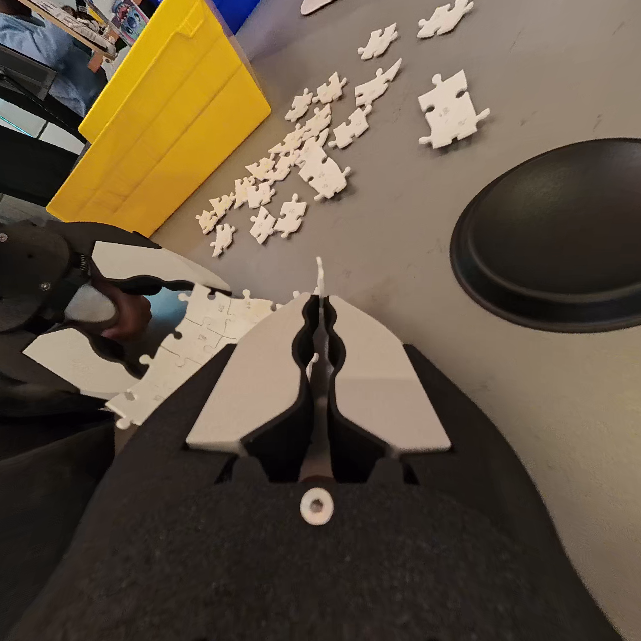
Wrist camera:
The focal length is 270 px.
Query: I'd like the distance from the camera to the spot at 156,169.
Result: 31.7 centimetres.
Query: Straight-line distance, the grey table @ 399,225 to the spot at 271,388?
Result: 13.6 centimetres.
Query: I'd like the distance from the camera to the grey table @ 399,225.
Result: 16.8 centimetres.
